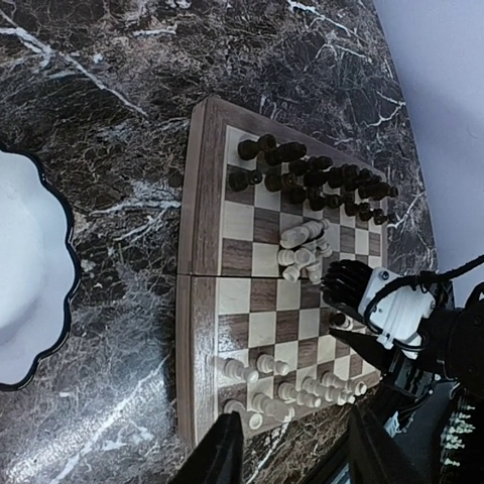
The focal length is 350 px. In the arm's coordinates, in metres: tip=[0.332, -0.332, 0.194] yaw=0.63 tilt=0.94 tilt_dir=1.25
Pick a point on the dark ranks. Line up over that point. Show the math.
Dark ranks: pixel (317, 176)
Spot straight below the gripper: (104, 336)
Offset right in the image ≈ 0.186 m
Offset up in the image ≈ 0.134 m
Image right, in the arm's axes = (cos(yaw), sin(yaw)) = (cos(0.63), sin(0.63)) = (0.808, 0.589)
Image up, in the arm's axes = (-sin(yaw), cos(yaw)) = (-0.589, 0.808)
Move = offset right * image right + offset up * image up = 0.186 * (0.808, 0.589) + 0.134 * (-0.589, 0.808) = (0.071, 0.218) m
Goal = tip + move = (0.332, -0.332) + (0.071, 0.218) = (0.403, -0.114) m
Distance to move = sqrt(0.071^2 + 0.218^2) = 0.229 m
Already lined up (within 0.02 m)? 0.229 >= 0.02, so no
